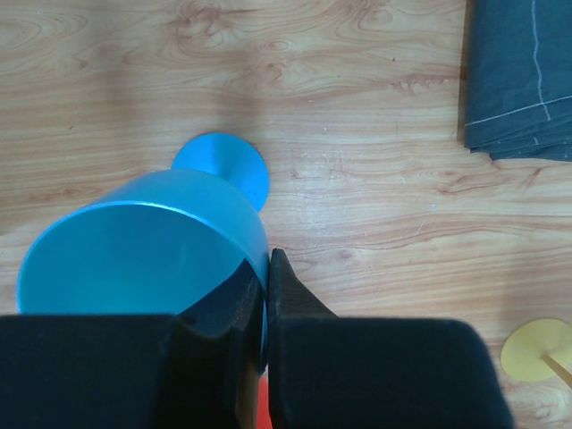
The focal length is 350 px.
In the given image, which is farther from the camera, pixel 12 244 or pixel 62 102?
pixel 12 244

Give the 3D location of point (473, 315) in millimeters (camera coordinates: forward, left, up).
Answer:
(324, -178, -97)

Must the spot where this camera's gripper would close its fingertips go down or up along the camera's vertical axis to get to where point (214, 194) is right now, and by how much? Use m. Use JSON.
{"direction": "up", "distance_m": 0.026}

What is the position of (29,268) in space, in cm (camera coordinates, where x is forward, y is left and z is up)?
(10.8, 8.0, -1.8)

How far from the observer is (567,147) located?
0.859ft

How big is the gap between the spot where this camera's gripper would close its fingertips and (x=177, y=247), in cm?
4.9

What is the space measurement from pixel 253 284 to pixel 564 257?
0.334 meters

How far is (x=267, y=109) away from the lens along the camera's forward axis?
256 millimetres

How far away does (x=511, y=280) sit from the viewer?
1.030 ft

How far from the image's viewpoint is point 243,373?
0.072 metres

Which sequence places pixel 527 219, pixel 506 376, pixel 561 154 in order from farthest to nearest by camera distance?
1. pixel 506 376
2. pixel 527 219
3. pixel 561 154

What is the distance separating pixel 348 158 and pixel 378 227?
6.5 centimetres

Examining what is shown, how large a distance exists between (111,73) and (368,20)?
7.27 inches

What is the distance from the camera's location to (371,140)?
0.268 metres

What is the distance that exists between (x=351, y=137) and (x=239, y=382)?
0.226 m

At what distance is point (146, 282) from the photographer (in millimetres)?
154

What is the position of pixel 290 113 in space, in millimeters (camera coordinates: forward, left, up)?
(258, -6, 73)

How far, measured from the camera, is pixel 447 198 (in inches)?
11.26

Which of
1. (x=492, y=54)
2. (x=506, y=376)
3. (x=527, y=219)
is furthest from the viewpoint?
(x=506, y=376)

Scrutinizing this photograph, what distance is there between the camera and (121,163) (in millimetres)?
263

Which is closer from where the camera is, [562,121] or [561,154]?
[562,121]

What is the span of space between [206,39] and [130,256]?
16.5cm

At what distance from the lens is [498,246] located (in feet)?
0.992

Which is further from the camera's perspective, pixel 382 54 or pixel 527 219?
pixel 527 219

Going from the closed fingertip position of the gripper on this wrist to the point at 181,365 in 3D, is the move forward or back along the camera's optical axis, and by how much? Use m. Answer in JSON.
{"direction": "back", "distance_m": 0.108}

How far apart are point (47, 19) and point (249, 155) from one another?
0.529 feet

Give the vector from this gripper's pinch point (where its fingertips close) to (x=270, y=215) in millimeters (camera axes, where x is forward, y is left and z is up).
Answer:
(133, 4, 17)
